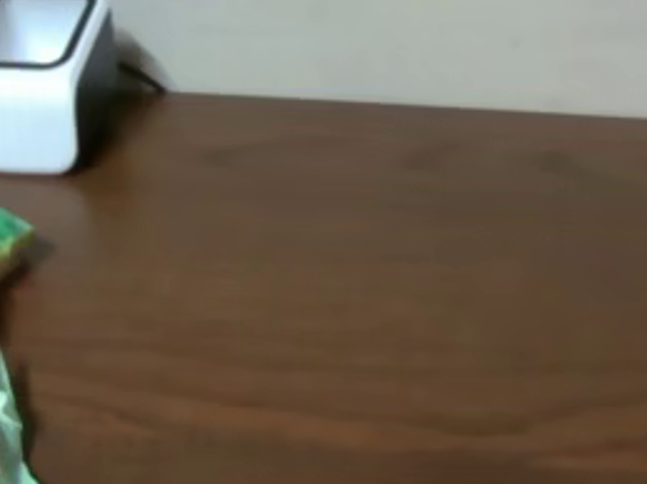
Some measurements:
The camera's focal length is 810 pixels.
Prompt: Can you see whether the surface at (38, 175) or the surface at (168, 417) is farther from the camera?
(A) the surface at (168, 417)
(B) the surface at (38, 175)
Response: (B) the surface at (38, 175)

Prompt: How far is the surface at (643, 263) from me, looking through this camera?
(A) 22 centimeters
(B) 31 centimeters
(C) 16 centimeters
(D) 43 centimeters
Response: (D) 43 centimeters

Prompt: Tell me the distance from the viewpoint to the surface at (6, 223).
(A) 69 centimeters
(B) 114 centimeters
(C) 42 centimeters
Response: (C) 42 centimeters

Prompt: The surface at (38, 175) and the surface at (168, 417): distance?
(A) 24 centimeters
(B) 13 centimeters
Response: (A) 24 centimeters

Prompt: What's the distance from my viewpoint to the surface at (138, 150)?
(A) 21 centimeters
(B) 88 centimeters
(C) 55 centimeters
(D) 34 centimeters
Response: (C) 55 centimeters

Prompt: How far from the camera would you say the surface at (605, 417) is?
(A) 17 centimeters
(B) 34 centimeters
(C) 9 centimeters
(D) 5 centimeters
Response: (B) 34 centimeters

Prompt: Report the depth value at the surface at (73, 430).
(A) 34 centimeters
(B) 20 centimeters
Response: (A) 34 centimeters

